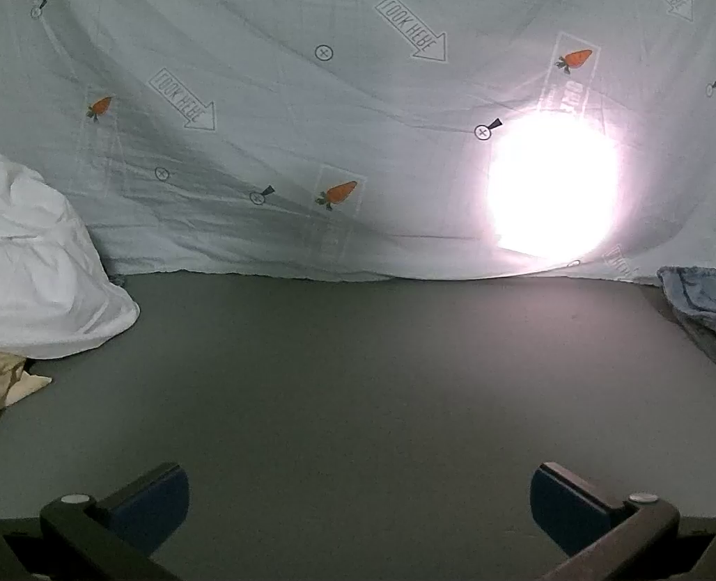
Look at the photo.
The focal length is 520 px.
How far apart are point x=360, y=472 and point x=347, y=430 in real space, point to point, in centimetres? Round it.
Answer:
7 centimetres.
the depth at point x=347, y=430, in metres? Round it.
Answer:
0.54 metres.
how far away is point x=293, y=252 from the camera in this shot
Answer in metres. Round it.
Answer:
0.95 metres.
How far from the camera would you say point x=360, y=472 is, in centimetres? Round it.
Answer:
49 centimetres.
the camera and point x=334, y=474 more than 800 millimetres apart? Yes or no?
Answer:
No.
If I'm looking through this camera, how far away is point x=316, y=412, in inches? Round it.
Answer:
23 inches.
